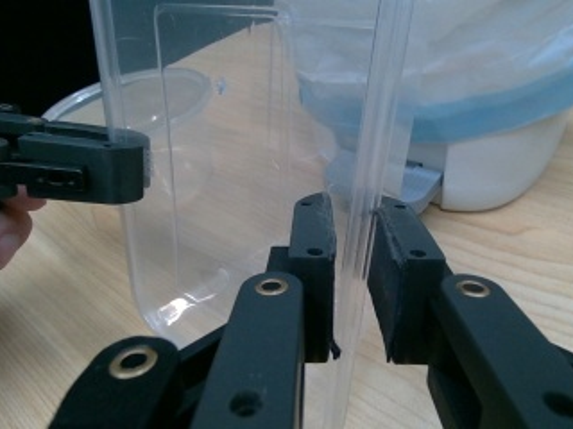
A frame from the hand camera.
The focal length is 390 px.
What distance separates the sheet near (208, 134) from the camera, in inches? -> 6.3 inches.
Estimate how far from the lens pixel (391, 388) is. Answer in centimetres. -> 16.6 centimetres.
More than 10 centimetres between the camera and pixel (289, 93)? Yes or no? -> Yes.
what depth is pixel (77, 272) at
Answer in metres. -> 0.256 metres.
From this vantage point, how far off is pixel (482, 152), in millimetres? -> 199 millimetres.
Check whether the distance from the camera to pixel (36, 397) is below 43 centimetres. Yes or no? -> Yes.
